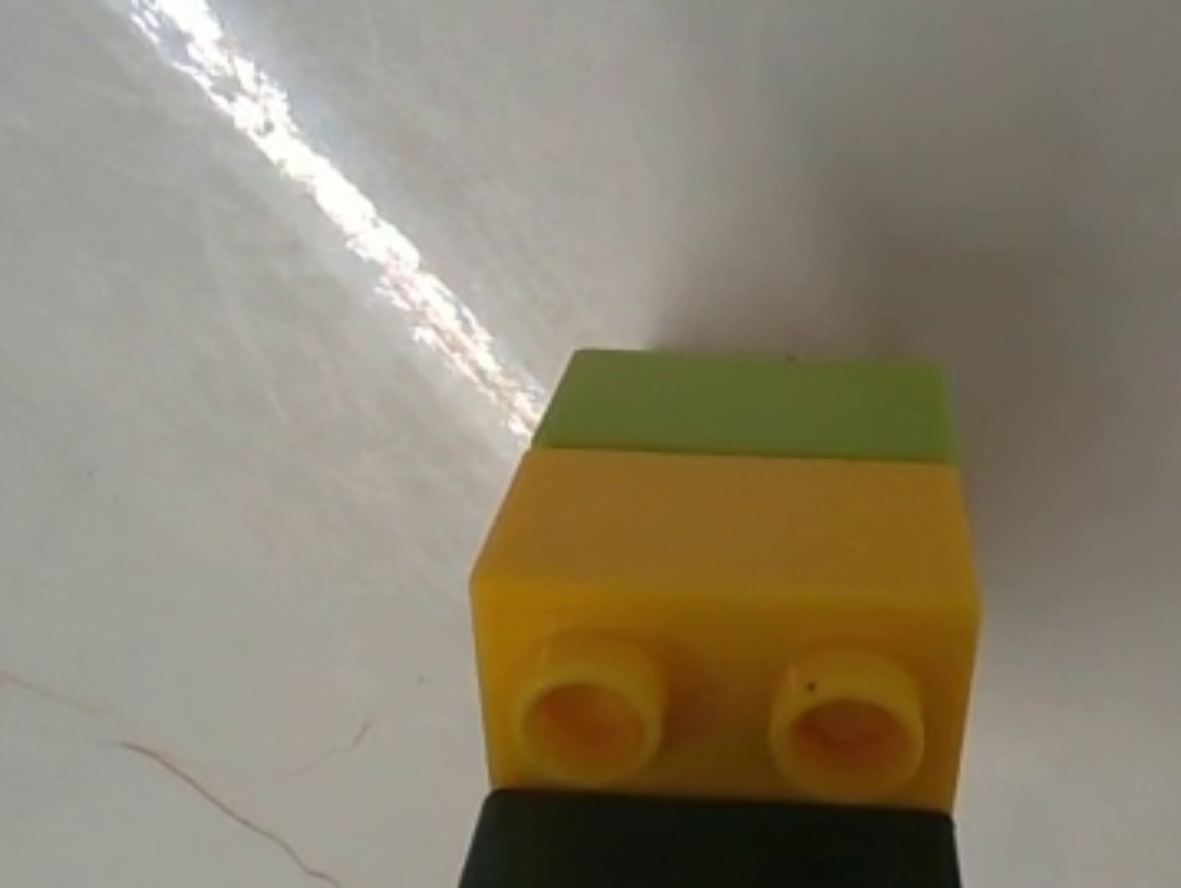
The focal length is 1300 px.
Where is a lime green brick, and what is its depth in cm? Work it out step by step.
Position in the image: (651, 401)
Edge pixels: (553, 398), (949, 413)
Apparent size = √((949 - 553)² + (413 - 398)²) = 396 px
Real size ≈ 3.4 cm
Distance from the camera = focal length × real size / apparent size = 1300 × 3.4 / 396 = 11.2 cm
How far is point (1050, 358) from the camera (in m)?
0.147
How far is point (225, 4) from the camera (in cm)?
13.9
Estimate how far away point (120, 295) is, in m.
0.158
